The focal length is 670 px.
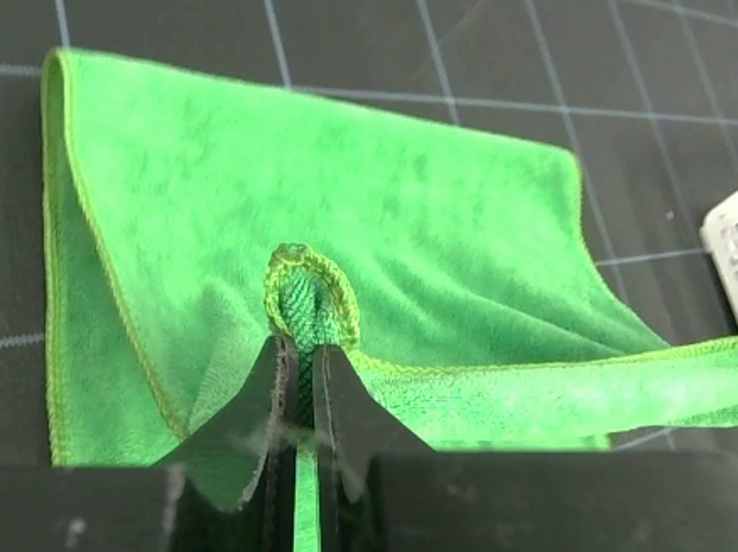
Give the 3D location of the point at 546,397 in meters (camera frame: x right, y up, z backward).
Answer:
(0.055, -0.038, -0.210)

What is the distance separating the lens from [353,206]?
1.053ft

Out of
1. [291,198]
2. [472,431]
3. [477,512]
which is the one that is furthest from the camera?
[291,198]

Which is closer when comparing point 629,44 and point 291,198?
point 291,198

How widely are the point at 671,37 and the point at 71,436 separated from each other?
56.2cm

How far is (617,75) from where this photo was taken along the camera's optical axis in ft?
1.662

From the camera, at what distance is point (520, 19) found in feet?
1.503

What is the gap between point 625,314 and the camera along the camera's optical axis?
1.336 ft

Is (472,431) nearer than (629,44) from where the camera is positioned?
Yes

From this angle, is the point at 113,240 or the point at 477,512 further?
the point at 113,240

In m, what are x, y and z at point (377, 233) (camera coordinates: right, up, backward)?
(0.004, 0.020, -0.323)

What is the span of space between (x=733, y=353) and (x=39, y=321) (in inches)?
10.31

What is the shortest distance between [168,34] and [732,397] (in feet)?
0.927

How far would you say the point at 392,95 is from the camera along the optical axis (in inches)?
14.43

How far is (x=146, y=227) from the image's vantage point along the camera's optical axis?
10.11 inches

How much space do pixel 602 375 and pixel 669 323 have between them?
0.843 ft

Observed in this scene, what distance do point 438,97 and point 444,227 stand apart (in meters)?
0.086

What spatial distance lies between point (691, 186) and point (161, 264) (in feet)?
1.386

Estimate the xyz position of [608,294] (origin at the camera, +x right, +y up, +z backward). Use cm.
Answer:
(14.1, -1.1, -40.3)

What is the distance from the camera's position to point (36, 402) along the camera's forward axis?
0.222 meters

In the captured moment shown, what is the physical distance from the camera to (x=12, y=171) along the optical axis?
240 mm

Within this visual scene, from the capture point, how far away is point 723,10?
0.654m

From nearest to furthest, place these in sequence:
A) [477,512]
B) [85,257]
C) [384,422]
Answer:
[477,512]
[384,422]
[85,257]
